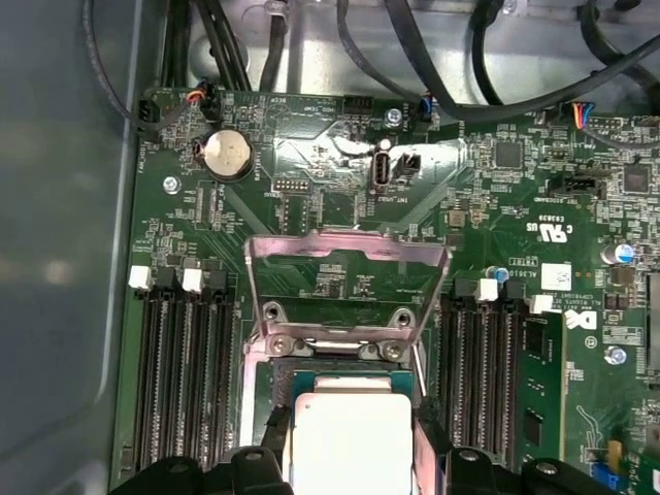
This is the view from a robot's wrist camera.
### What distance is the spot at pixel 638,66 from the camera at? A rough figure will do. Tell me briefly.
It's 176 millimetres away.

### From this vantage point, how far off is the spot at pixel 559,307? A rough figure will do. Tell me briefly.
The spot at pixel 559,307 sits about 177 millimetres away.

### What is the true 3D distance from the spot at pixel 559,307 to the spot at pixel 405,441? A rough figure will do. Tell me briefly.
91 millimetres

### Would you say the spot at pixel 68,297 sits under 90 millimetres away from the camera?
nope

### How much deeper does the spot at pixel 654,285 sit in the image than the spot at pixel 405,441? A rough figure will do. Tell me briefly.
The spot at pixel 654,285 is farther by 29 millimetres.

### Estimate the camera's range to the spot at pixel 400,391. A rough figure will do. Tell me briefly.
Approximately 153 millimetres.

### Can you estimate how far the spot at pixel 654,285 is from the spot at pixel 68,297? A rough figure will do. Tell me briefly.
approx 233 millimetres

